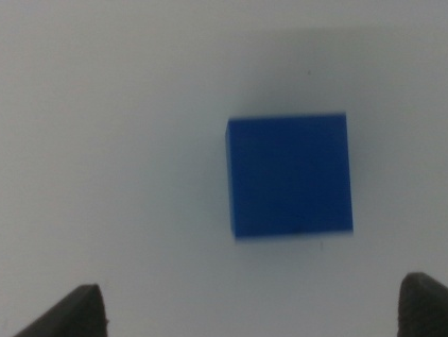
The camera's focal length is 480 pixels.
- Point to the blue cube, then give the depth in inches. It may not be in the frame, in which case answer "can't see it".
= (289,174), 7.9 in
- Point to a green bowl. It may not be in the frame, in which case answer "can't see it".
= can't see it
